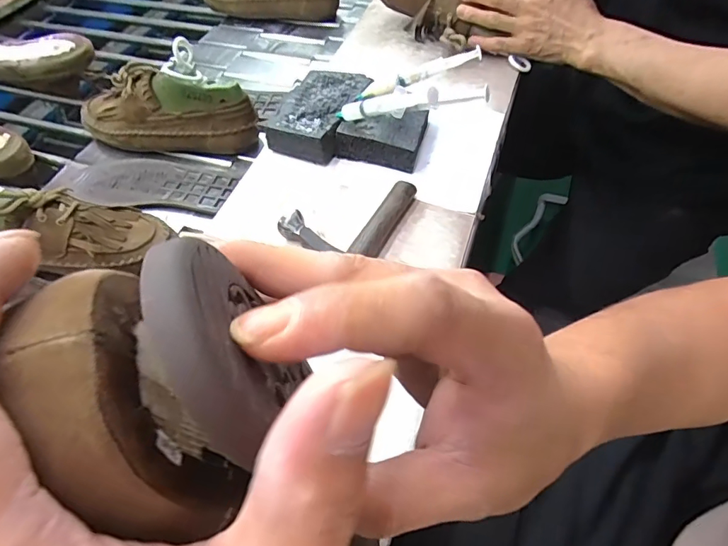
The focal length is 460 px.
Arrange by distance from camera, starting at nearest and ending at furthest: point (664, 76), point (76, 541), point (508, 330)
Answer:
point (76, 541), point (508, 330), point (664, 76)

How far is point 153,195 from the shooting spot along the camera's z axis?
570mm

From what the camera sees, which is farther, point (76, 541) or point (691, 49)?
point (691, 49)

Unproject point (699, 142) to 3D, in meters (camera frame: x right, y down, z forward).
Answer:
(0.458, -0.178, 0.633)

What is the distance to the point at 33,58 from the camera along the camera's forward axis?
0.683 metres

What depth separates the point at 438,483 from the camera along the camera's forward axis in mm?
152

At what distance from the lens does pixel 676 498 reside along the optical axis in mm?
367

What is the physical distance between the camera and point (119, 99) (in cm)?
60.1

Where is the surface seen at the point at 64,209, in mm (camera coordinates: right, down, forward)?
(-302, -64, 467)

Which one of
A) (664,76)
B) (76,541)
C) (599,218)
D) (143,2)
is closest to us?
(76,541)

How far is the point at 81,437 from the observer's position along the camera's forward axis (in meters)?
0.089

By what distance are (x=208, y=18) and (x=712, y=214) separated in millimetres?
904

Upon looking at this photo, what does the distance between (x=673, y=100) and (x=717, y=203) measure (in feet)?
0.751

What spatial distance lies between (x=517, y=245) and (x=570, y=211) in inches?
20.80

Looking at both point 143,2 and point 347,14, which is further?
point 143,2

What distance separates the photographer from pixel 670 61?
0.508m

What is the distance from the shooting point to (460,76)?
59.4cm

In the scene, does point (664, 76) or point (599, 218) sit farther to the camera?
point (599, 218)

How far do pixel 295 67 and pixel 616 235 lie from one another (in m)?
0.575

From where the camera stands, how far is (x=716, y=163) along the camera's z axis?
626mm

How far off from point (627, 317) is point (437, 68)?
0.348 meters

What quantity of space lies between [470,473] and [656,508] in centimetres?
31.0

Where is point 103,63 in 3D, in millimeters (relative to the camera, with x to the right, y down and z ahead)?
(-443, -357, 788)
